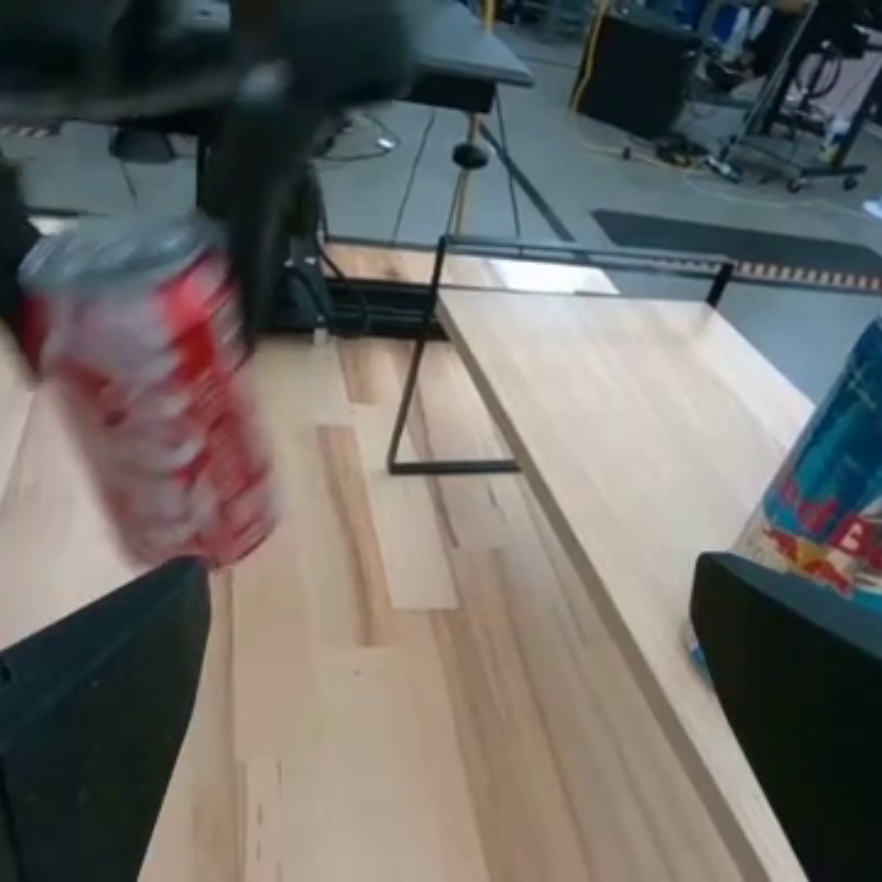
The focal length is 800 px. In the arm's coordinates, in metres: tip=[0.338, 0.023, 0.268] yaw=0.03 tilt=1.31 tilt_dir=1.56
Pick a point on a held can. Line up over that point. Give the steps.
Held can: pixel (150, 395)
Spot straight below the gripper: below the image
Offset right in the image ~ -0.072 m
Offset up in the image ~ 0.123 m
Image right, in the arm's axes = (cos(yaw), sin(yaw)) = (cos(0.03), sin(0.03)) = (1.000, 0.030)
Image up, in the arm's axes = (-sin(yaw), cos(yaw)) = (-0.030, 1.000)
Move = offset right * image right + offset up * image up = -0.072 * (1.000, 0.030) + 0.123 * (-0.030, 1.000) = (-0.076, 0.121) m
New position = tip + move = (0.338, 0.023) + (-0.076, 0.121) = (0.262, 0.144) m
Length of the move = sqrt((-0.076)**2 + 0.121**2) = 0.143 m
Lined up before the move (within 0.02 m)? 0.143 >= 0.02, so no
